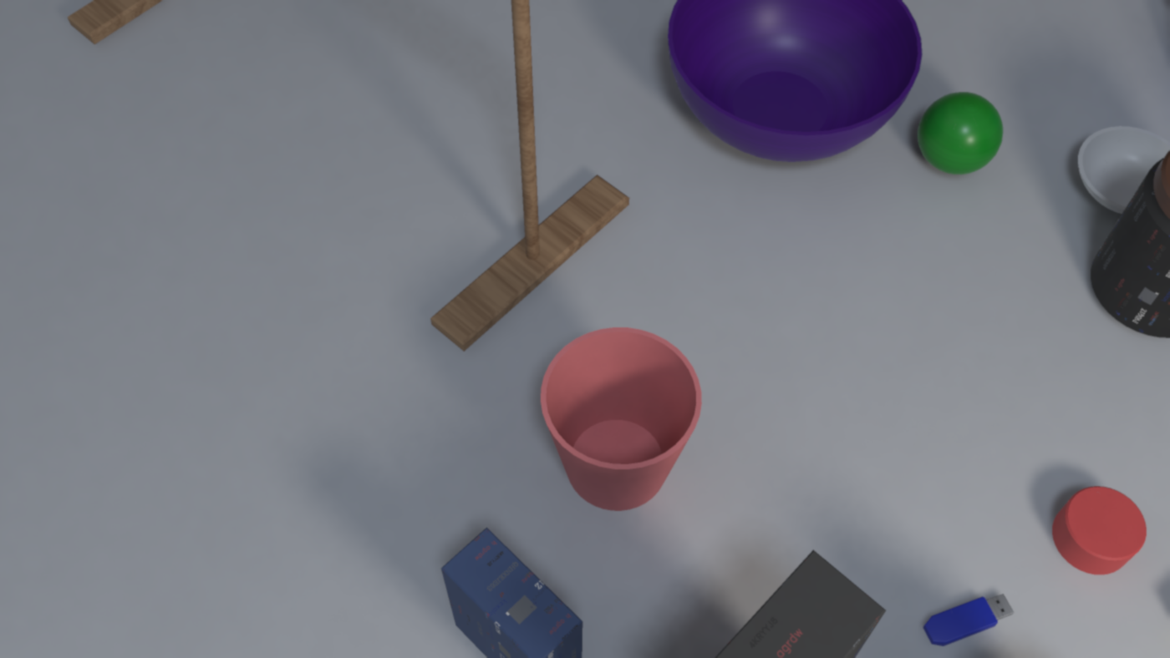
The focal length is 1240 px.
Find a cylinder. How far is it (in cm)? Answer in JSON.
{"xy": [1099, 530], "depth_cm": 70.9}
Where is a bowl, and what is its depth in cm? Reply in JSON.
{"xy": [1118, 163], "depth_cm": 87.7}
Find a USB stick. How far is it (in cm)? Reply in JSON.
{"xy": [966, 620], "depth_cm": 70.0}
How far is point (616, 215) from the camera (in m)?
0.851
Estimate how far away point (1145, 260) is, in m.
0.757
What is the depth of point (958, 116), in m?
0.833
